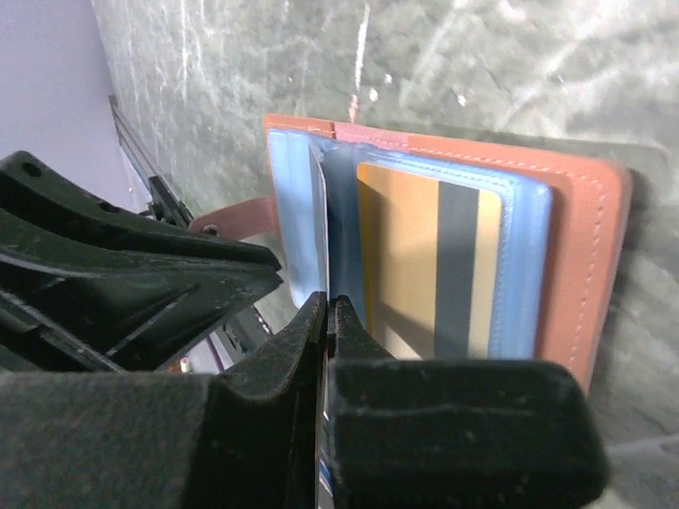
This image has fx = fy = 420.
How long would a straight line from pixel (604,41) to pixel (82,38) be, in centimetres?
Approx. 60.9 centimetres.
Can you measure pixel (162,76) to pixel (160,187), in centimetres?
Approx. 14.8 centimetres.
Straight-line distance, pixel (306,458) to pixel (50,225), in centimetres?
Approx. 16.7 centimetres.
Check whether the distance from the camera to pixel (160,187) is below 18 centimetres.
No.
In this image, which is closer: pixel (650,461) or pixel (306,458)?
Pixel (306,458).
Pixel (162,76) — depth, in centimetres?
Approx. 32.9 centimetres.
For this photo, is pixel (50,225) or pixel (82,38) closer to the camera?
Pixel (50,225).
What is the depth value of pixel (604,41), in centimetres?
Approx. 7.7 centimetres.
